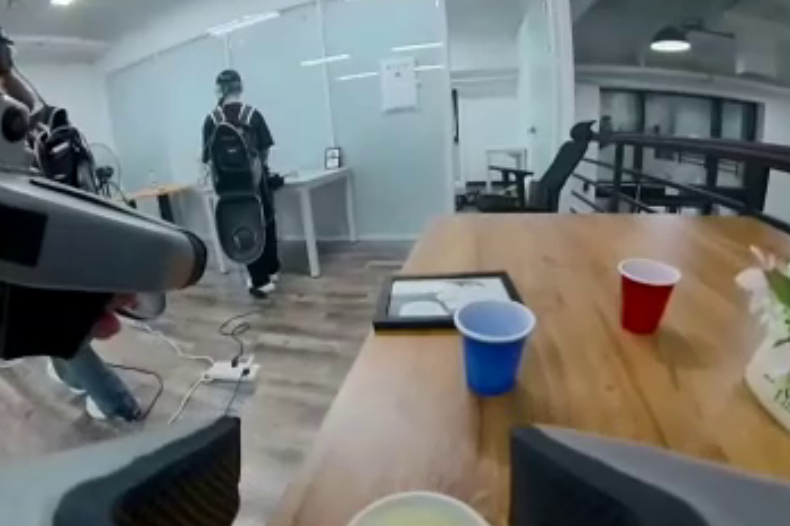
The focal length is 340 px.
The red cup at column 648, row 284 to the blue cup at column 491, row 327, how far?
=> 20.3 cm.
Measure the blue cup at column 491, row 327 for me, longest side.
=> 9.3 cm.
Guess how far the red cup at column 648, row 284 is from the lens.
=> 33.2 cm.
